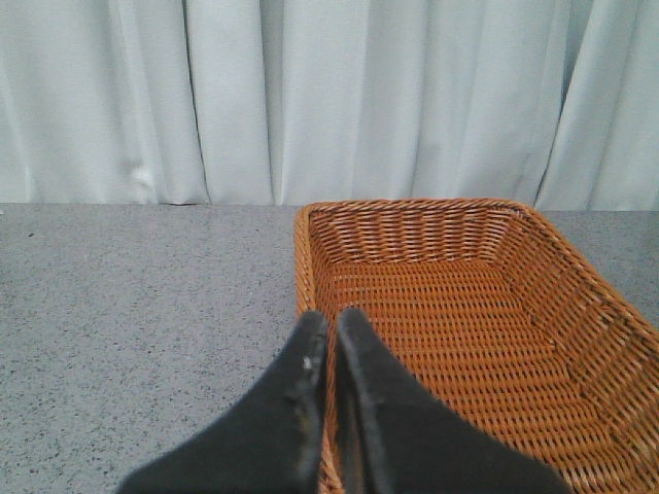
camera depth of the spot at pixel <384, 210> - 50.9 centimetres
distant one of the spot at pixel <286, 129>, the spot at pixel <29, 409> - the spot at pixel <286, 129>
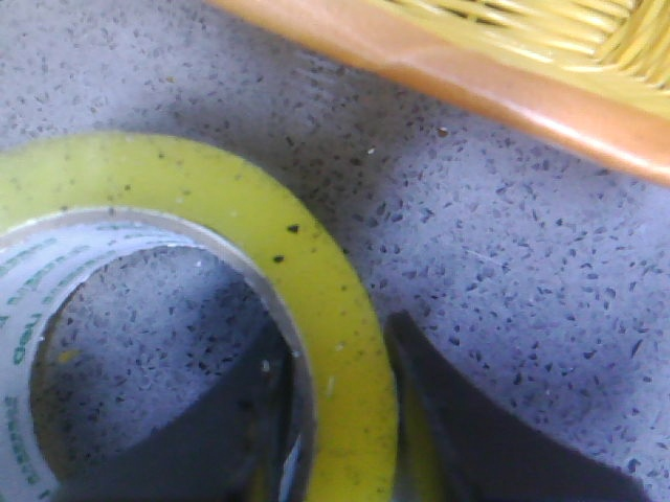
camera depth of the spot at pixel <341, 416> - 9.0 centimetres
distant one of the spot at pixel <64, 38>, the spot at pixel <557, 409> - the spot at pixel <64, 38>
